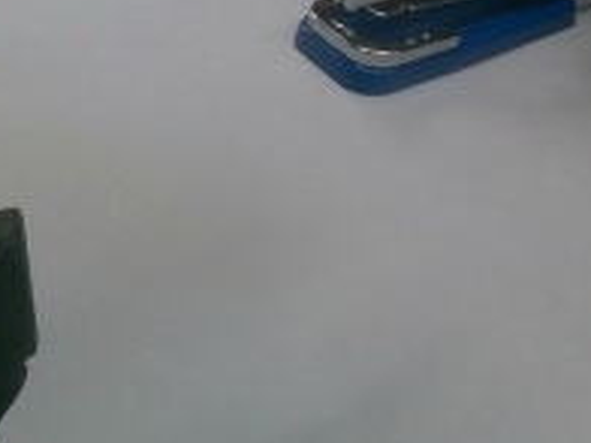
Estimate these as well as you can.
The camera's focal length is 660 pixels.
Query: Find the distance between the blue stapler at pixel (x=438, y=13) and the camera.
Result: approximately 10.8 inches
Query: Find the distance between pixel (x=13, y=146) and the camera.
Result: approximately 8.7 inches
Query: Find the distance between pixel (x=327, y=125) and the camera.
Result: approximately 9.6 inches
